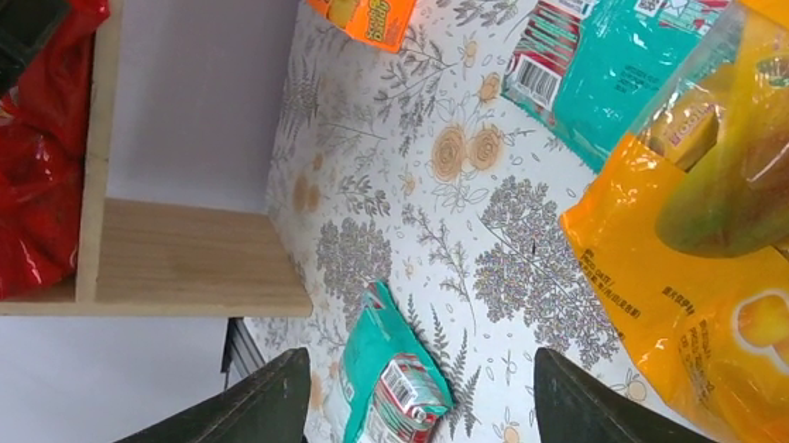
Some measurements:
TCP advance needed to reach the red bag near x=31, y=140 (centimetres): 21
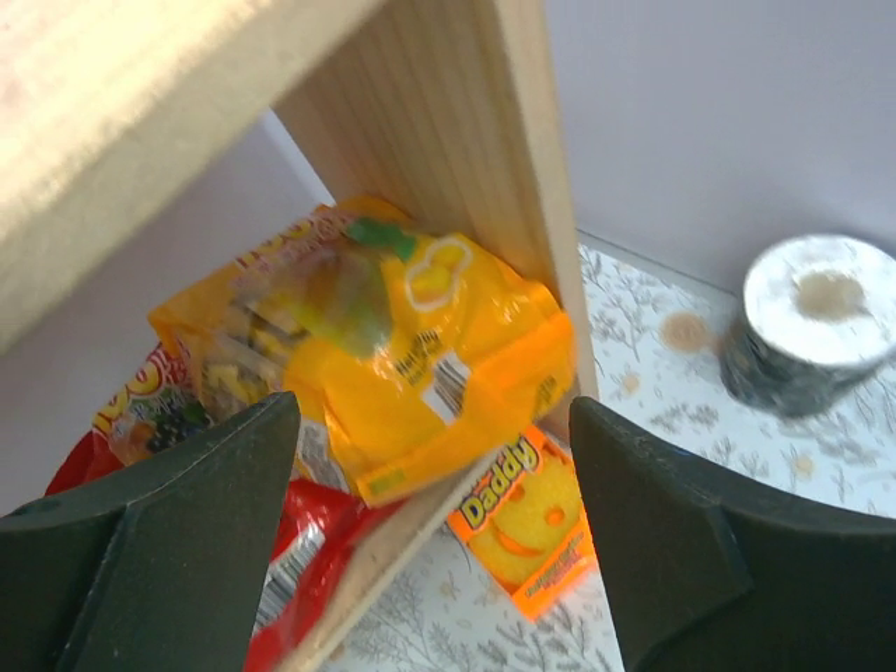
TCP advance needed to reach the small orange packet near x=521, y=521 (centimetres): 8
